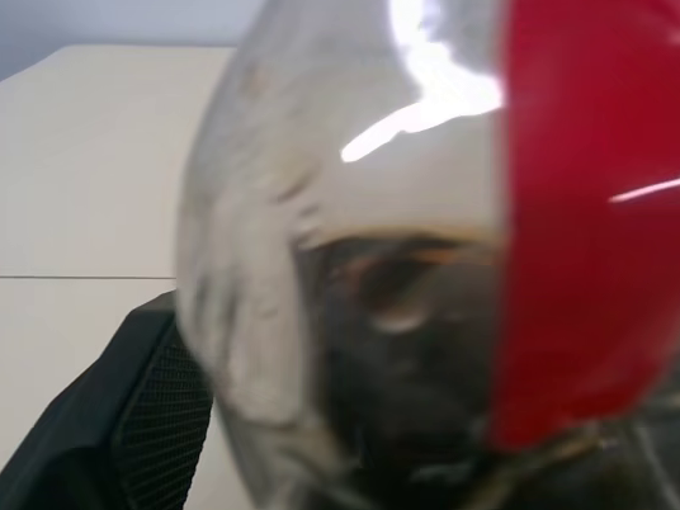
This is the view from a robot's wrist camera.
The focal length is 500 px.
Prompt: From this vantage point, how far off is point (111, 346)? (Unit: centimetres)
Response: 7.1

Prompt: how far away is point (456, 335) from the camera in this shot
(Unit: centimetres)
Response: 8.5

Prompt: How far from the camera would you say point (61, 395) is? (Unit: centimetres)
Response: 6.8

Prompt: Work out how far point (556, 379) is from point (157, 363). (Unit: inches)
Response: 2.3

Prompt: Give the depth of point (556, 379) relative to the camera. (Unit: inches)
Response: 3.0

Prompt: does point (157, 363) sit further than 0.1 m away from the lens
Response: no

